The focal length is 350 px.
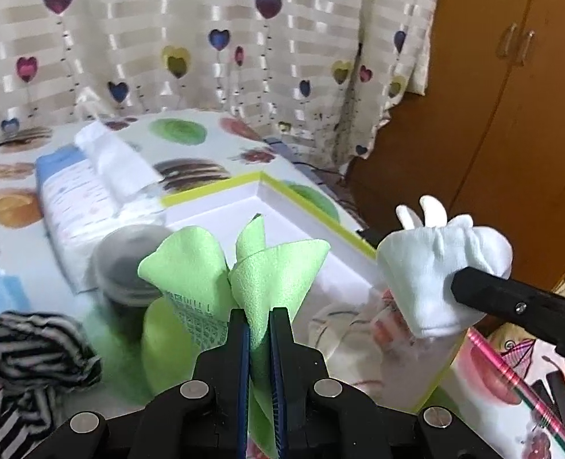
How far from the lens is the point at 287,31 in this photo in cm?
74.7

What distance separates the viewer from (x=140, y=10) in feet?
1.74

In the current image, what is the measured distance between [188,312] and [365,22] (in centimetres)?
96.5

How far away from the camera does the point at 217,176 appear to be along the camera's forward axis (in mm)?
440

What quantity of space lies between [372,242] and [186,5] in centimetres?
56.4

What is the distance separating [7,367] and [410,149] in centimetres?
108.4

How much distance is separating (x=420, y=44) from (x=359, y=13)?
20.3 centimetres

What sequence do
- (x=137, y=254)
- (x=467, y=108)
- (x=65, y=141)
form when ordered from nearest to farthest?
(x=137, y=254) → (x=65, y=141) → (x=467, y=108)

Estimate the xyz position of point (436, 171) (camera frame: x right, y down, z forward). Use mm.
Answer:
(458, -170, 972)

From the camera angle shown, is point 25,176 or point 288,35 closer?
point 25,176

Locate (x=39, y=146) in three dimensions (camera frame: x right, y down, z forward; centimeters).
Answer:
(-34.1, -11.8, 40.6)

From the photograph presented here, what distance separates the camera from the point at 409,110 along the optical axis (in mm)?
987

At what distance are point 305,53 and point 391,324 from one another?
760 mm

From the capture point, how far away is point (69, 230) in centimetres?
21.7

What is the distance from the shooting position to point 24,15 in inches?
15.95

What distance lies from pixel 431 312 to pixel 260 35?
765 millimetres

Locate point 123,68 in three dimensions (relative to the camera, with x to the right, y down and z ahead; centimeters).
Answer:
(-30.3, -31.4, 58.7)

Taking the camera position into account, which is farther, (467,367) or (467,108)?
(467,108)

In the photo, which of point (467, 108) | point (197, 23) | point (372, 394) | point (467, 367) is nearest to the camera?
point (372, 394)

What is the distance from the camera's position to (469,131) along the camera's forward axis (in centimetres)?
85.8

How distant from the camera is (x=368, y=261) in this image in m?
0.33

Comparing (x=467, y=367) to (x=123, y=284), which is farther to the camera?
(x=467, y=367)

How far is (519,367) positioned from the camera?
0.68m
